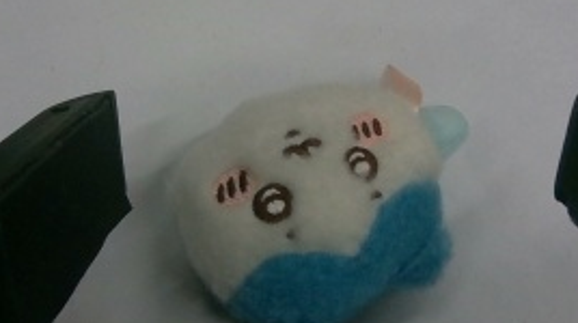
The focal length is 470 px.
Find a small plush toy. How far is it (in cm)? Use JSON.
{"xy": [320, 214], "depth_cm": 9.7}
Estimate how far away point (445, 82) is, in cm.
15.7
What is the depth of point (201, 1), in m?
0.169
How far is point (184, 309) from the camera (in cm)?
11.6
